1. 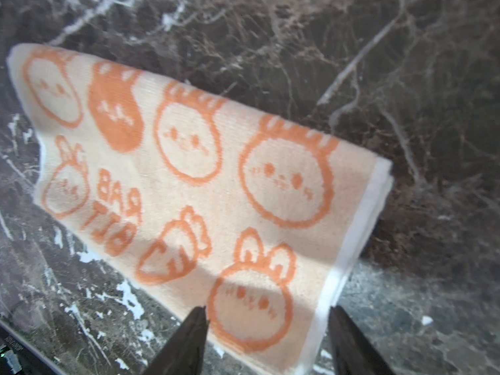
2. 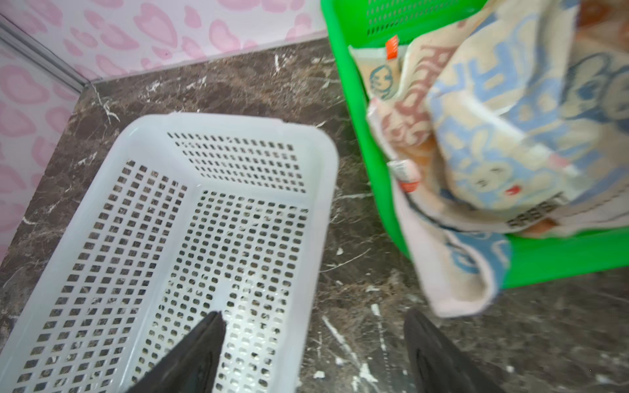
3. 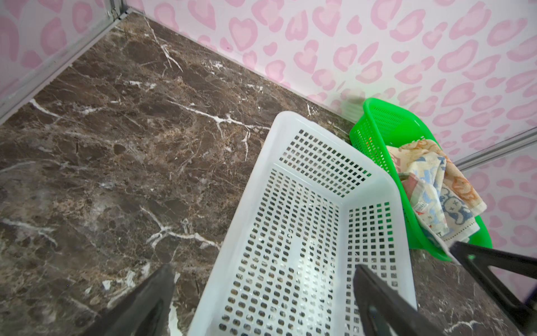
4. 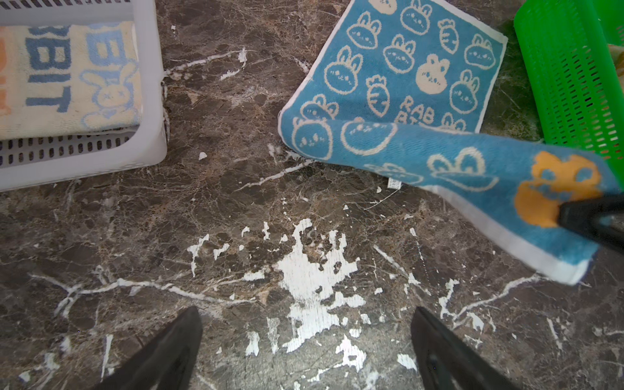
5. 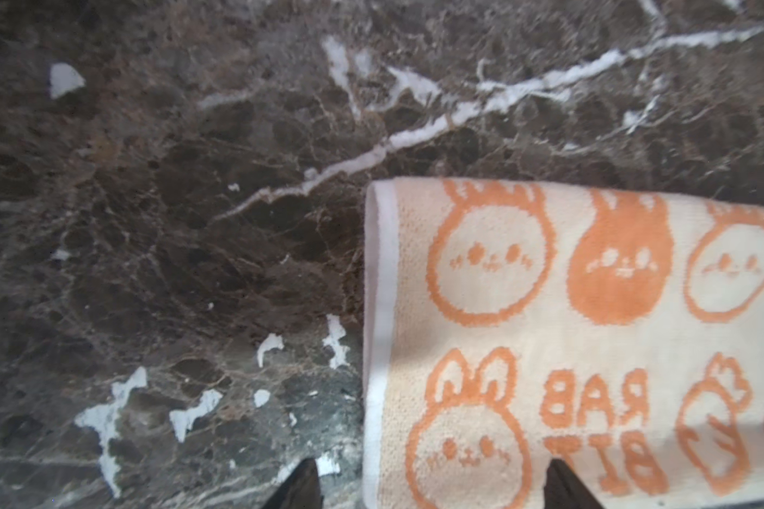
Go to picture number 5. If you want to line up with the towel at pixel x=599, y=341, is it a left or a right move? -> Looks like right.
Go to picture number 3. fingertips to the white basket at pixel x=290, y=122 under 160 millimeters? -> No
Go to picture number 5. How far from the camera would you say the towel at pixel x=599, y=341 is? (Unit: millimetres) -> About 152 millimeters from the camera.
